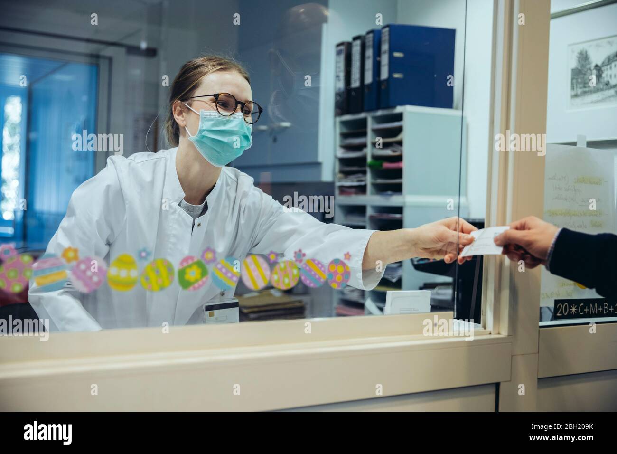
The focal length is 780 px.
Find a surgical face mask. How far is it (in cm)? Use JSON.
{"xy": [221, 137], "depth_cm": 133.8}
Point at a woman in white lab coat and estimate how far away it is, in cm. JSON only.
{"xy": [205, 213], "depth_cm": 136.8}
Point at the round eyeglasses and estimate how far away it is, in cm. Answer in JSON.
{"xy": [232, 106], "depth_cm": 135.0}
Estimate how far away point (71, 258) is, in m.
1.282
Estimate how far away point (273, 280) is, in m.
1.425
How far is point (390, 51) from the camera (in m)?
1.705
